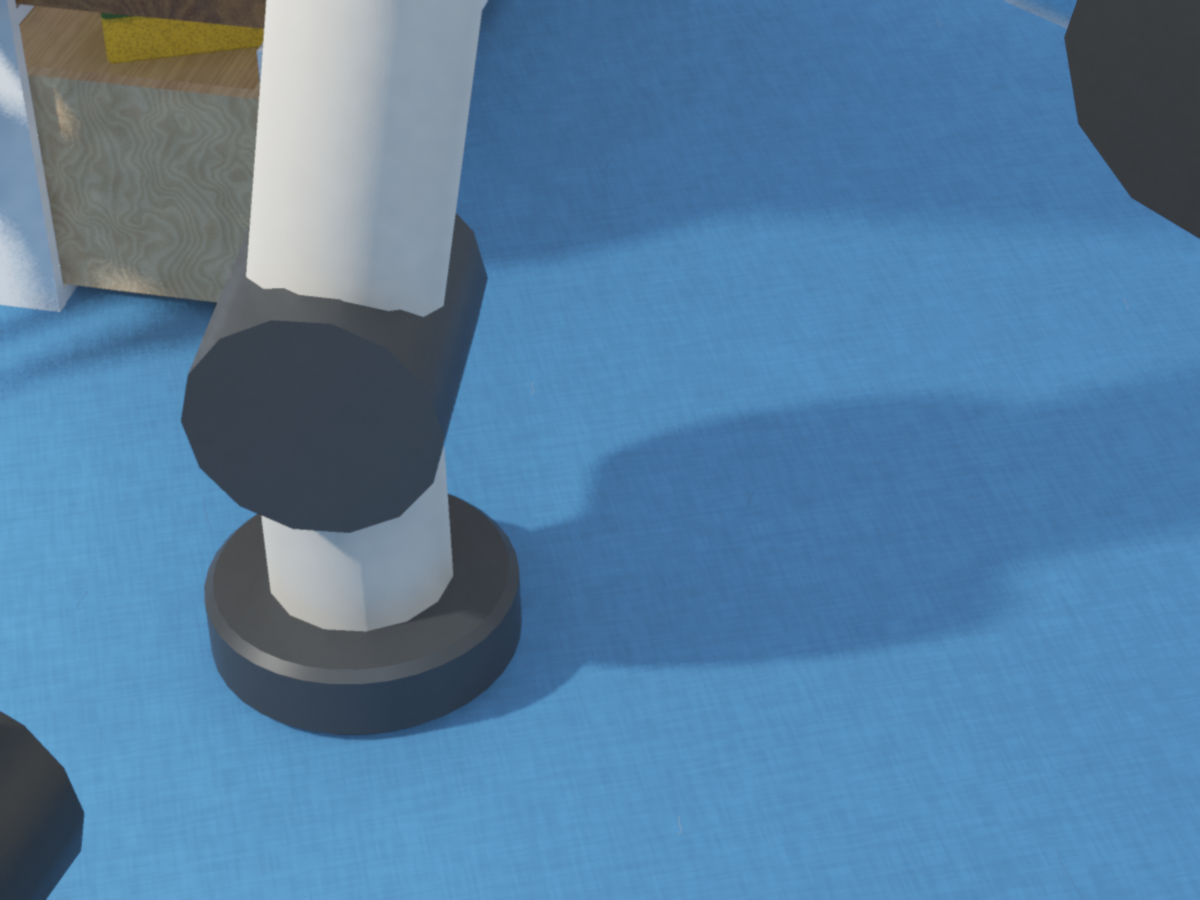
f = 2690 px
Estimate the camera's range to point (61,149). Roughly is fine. approximately 4 feet
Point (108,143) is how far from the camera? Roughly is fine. approximately 4 feet
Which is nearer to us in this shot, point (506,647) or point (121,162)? point (506,647)
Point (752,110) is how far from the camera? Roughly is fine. approximately 5 feet
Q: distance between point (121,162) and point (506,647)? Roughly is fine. approximately 1 foot
